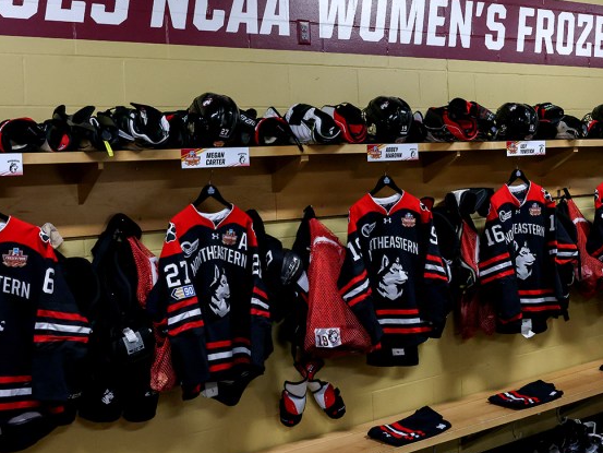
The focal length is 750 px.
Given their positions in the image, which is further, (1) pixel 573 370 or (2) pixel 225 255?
(1) pixel 573 370

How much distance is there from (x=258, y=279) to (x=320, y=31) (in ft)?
3.66

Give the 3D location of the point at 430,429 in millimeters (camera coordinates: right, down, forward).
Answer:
(521, 821, 3014)

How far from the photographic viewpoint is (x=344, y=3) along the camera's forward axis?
3144mm

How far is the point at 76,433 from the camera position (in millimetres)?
2645

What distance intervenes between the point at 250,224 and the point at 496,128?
126cm

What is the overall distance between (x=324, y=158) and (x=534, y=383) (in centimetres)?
150

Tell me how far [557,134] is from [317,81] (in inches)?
47.8

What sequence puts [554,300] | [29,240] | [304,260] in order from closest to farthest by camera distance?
[29,240]
[304,260]
[554,300]

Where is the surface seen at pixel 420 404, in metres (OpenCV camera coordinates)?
(0.54, 0.81, 3.40)

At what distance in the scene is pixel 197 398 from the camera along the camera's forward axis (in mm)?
2859

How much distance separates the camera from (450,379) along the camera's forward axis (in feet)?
11.4

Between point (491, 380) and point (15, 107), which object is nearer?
point (15, 107)

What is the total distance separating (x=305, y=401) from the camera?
306 cm

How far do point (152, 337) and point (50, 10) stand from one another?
45.9 inches

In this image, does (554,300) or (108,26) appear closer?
(108,26)

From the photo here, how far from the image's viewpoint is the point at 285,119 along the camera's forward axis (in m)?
2.76

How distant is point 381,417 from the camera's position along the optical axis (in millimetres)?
3290

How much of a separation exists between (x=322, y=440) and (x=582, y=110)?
87.8 inches

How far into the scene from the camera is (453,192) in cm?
333

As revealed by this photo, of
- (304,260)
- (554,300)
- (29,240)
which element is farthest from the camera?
(554,300)

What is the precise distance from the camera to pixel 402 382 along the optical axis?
3.34 meters

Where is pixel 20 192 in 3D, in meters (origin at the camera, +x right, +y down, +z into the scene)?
(-0.94, -0.11, 2.53)
